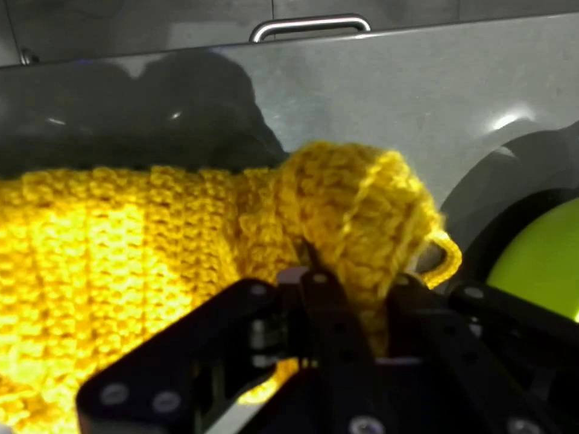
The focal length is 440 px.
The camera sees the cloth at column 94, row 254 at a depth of 6.6 inches.
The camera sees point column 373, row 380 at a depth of 3.2 inches.
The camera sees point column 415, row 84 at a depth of 10.4 inches.
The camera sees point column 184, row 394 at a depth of 3.3 inches.
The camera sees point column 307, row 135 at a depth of 9.6 inches.
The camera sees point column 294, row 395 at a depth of 3.4 inches.
